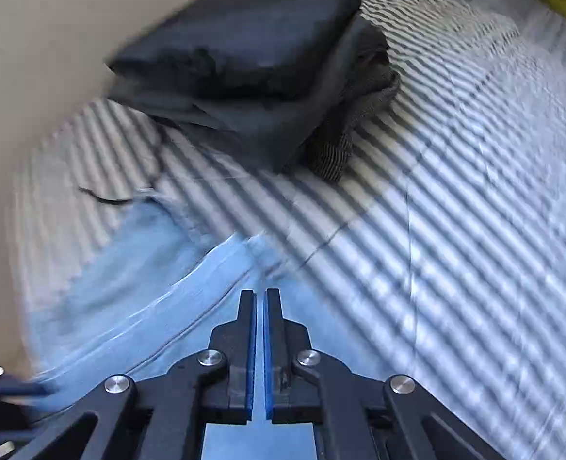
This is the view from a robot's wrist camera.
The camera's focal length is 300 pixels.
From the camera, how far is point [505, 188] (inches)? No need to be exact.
The camera is 9 inches from point [505, 188].
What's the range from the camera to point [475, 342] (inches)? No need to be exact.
About 7 inches from the camera.
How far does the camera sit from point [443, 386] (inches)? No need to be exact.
It's 7 inches away.
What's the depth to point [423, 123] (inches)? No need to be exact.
That's 11 inches.
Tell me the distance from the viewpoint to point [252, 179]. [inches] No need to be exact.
10 inches, roughly.
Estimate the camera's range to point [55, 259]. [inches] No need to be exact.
That's 10 inches.
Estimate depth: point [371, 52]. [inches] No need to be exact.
I'd say 9 inches.
